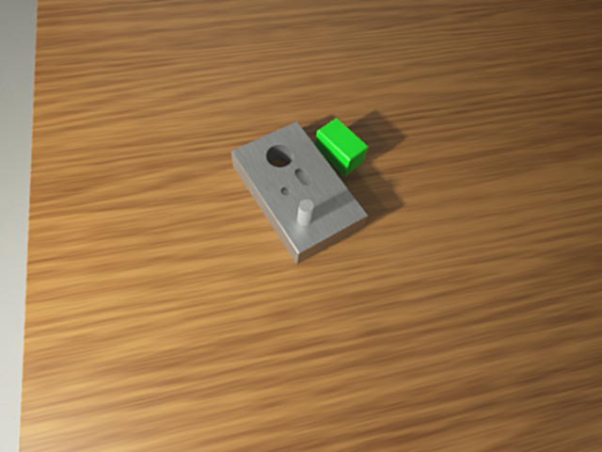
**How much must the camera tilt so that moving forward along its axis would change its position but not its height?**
64 degrees

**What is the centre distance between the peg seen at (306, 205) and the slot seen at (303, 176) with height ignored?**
0.052 m

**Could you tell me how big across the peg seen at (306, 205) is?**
0.014 m

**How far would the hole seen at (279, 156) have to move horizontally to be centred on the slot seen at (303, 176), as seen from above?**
0.037 m

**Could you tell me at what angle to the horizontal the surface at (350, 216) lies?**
0 degrees

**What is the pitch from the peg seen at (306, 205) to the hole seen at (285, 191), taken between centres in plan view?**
0.039 m

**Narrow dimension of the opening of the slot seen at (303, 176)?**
0.013 m

